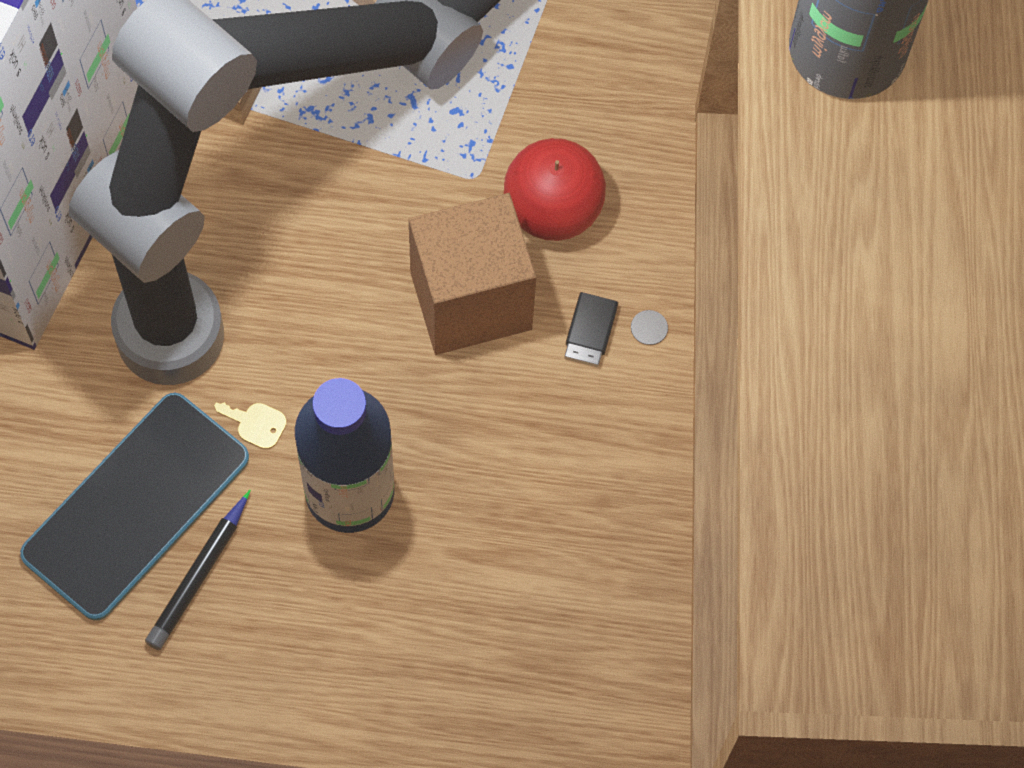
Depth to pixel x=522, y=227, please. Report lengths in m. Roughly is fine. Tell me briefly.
I'd say 1.6 m.

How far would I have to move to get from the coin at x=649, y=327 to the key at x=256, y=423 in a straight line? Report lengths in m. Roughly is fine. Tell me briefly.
Straight line: 0.3 m.

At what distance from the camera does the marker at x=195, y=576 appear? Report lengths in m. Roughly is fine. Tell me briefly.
The depth is 1.5 m.

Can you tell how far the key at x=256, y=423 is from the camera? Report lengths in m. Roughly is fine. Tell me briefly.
I'd estimate 1.6 m.

